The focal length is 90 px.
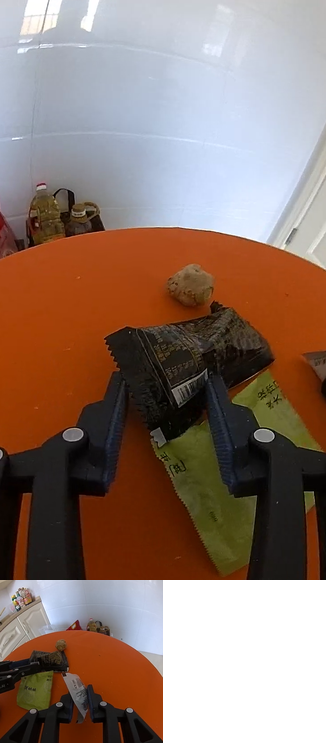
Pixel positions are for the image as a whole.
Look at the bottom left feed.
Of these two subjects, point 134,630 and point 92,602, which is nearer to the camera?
point 92,602

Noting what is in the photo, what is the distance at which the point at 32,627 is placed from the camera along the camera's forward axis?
82.3 cm

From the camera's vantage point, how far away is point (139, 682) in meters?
0.120

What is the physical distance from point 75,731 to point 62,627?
3.994 feet

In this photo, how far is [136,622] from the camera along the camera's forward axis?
77.7 centimetres

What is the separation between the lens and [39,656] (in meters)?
0.151

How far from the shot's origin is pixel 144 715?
8.6 centimetres

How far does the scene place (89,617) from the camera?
92.5 cm

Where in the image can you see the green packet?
[35, 689]

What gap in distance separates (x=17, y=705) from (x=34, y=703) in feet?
0.176

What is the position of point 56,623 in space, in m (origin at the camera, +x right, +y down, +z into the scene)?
(-0.340, -0.530, 1.097)

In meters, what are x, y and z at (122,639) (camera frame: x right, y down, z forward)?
(0.534, -0.299, 1.018)

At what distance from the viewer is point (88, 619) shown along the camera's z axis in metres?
0.949

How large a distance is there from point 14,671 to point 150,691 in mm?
230

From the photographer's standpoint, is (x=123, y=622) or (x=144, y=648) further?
(x=144, y=648)

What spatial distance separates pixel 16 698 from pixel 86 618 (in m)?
1.022

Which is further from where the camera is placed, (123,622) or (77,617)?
(77,617)

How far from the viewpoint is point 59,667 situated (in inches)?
6.08

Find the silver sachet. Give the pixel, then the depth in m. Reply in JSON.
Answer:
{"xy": [78, 691], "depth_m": 0.097}
